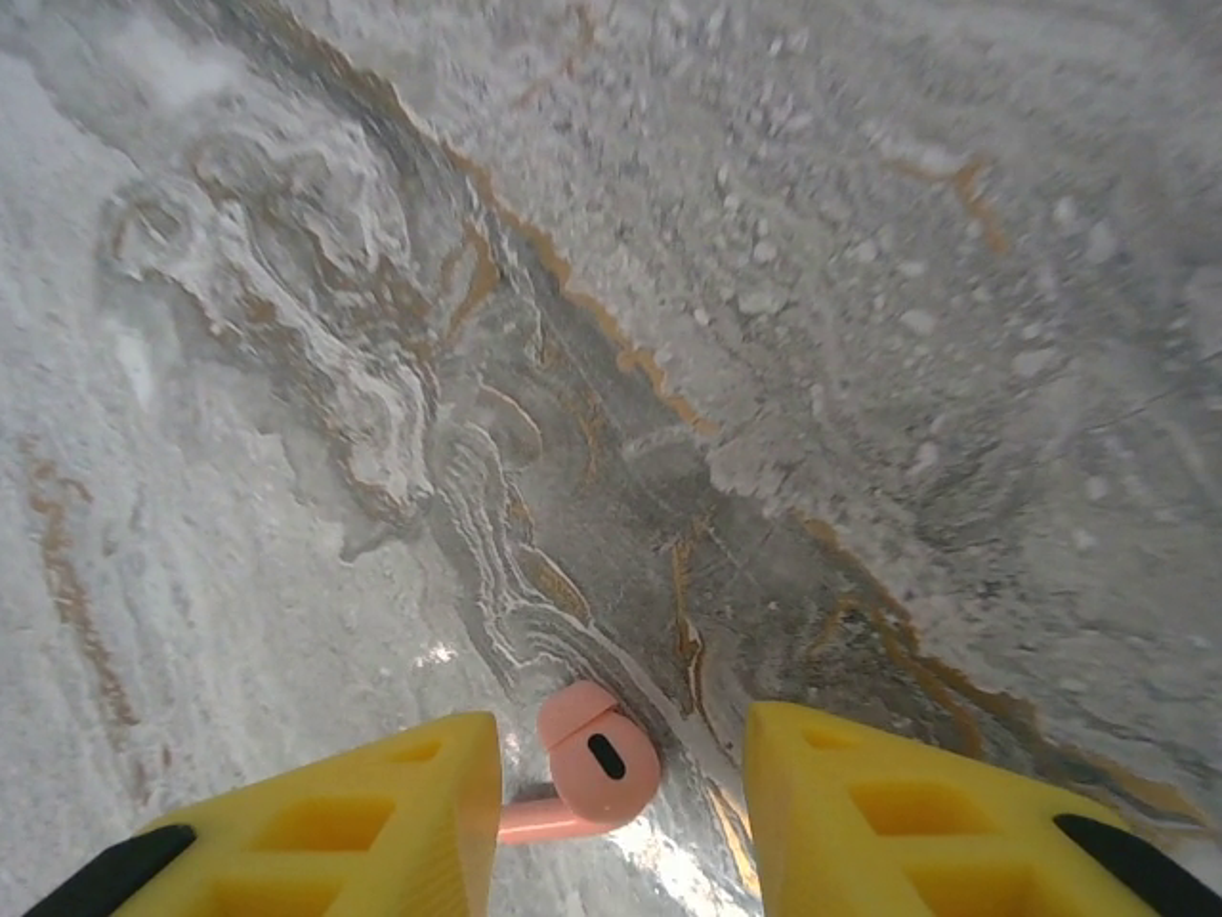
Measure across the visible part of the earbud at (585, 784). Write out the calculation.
Actual size ≈ 2.3 cm
Opposite edges: (566, 837), (617, 701)
Size in pixels = √((617 - 566)² + (837 - 701)²) = 145 px
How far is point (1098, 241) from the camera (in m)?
0.097
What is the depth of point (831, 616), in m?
0.108
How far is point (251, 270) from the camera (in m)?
0.148
